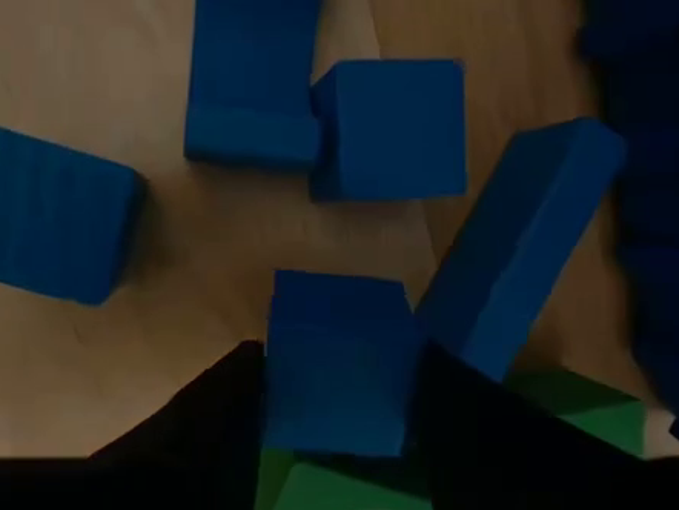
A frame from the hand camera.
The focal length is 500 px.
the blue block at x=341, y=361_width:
1.0 in
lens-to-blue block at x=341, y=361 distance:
3.6 in
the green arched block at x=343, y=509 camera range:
4.6 in
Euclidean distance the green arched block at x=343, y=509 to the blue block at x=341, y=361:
1.9 in
